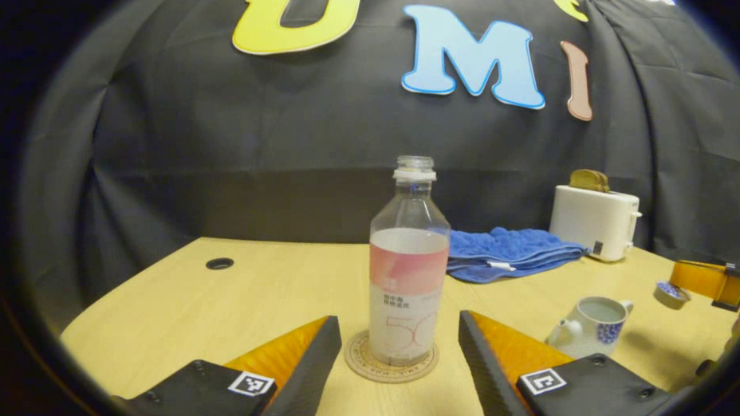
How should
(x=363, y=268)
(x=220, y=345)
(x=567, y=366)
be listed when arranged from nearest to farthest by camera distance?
(x=567, y=366)
(x=220, y=345)
(x=363, y=268)

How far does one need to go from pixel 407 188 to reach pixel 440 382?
0.20 meters

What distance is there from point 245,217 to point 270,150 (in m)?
0.19

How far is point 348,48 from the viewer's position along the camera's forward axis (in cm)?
47.5

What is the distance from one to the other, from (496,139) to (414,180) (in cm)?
46.5

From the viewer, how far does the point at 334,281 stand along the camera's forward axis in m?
0.40

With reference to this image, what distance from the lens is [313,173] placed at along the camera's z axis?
52.7 cm

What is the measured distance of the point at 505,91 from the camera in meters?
0.50

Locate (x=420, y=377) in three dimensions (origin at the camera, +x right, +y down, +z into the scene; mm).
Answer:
(42, 177, 182)

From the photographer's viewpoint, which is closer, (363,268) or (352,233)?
(363,268)

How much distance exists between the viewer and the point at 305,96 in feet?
1.61

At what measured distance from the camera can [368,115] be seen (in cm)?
50.6

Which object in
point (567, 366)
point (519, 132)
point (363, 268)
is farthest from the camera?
point (519, 132)

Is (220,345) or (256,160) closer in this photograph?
(220,345)

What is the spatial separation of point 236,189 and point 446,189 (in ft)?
1.57

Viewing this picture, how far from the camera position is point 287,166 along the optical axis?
515 mm

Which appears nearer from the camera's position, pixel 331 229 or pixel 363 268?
pixel 363 268

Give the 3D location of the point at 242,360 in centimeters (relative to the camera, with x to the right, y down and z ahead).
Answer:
(-6.1, 7.9, 8.6)

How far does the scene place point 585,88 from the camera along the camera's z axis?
506 millimetres

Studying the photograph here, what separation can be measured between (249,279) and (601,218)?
2.413ft

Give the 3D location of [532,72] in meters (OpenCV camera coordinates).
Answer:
(0.434, -0.425, 0.498)

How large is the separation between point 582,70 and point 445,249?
0.90m

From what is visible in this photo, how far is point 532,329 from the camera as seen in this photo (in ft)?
0.76
